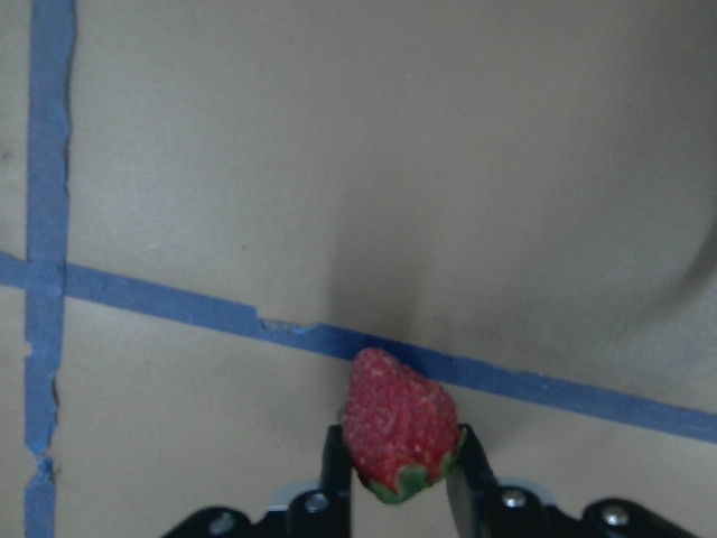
(1) How much more remote from the camera is the point at [113, 461] than the point at [625, 28], in m? Return JSON.
Solution: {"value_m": 0.051}
(2) The point at [19, 137] is how far from the point at [625, 28], in m? Return JSON.
Solution: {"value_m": 0.135}
(3) Please tell me the depth of the point at [204, 91] as seen from the camera. (Unit: m) Return JSON.
Solution: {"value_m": 0.114}
(4) the camera and the point at [80, 75] less than 0.3 m apart? Return JSON.
Solution: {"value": true}
